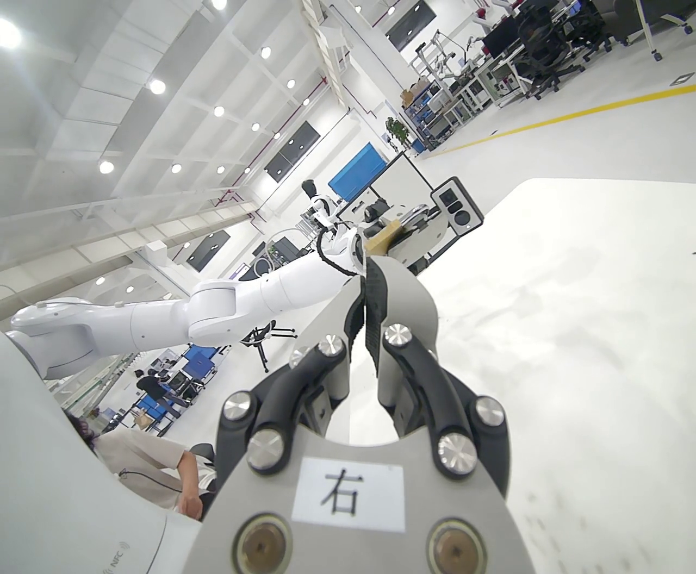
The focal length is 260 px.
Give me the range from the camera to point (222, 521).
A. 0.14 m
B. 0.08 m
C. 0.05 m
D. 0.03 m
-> C
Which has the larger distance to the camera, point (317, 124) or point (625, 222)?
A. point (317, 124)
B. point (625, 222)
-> A
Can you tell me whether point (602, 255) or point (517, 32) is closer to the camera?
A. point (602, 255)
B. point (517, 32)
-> A
